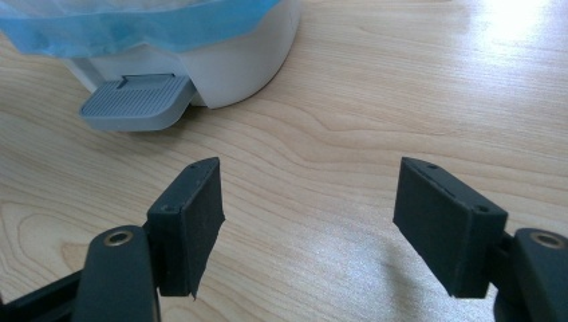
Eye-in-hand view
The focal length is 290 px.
How far from the camera would you say the spot at <553, 256> is in centimetres? Format: JSON
=> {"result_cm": 5.7}
Not the pixel distance, the real one: how far is the grey foot pedal located at <138, 101> from the bin located at <227, 61> in centimetres? Format: JSON
=> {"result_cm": 5.8}
At what distance from the camera does the bin located at <227, 61> appear in centimetres? Format: JSON
=> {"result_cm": 16.9}
Measure the spot at <173, 175> to the spot at <28, 144>, straight line. Measure in centimetres. Format: JSON
=> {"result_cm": 13.8}
Depth reading at the grey foot pedal located at <138, 101> in centimetres? Format: JSON
=> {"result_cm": 17.2}
